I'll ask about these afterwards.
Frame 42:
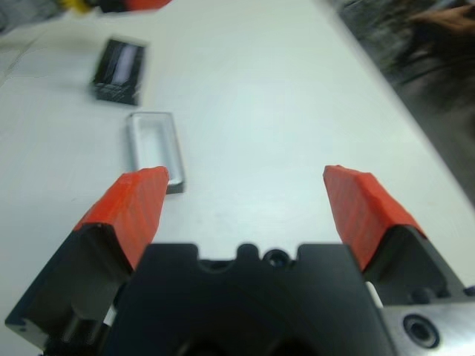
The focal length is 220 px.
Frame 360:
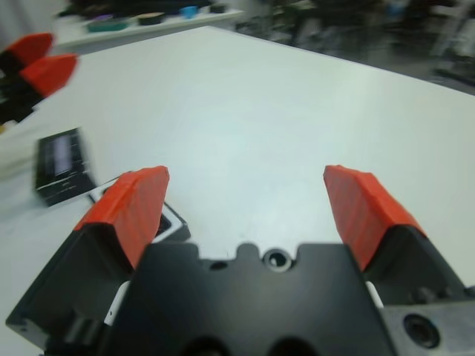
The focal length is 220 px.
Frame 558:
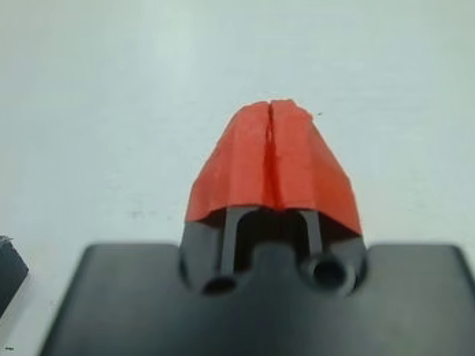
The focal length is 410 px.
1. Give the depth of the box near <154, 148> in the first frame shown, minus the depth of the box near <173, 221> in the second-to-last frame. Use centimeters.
7.1 cm
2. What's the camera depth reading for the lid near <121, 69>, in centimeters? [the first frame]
approx. 28.1 cm
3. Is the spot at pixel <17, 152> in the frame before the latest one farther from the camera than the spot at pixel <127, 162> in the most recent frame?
yes
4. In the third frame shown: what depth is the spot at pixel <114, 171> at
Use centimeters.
approx. 22.8 cm
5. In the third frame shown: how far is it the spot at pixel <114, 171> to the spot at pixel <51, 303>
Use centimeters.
approx. 8.2 cm
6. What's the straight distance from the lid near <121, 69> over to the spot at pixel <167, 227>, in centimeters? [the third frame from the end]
approx. 21.4 cm
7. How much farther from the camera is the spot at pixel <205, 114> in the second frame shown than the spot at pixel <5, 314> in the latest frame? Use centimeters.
21.5 cm
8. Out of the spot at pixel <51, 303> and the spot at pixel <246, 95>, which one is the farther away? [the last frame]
the spot at pixel <246, 95>
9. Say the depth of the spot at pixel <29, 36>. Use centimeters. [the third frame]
approx. 44.9 cm
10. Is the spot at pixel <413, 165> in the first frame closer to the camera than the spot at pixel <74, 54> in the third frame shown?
no
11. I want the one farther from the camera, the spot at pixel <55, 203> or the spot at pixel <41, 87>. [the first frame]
the spot at pixel <41, 87>
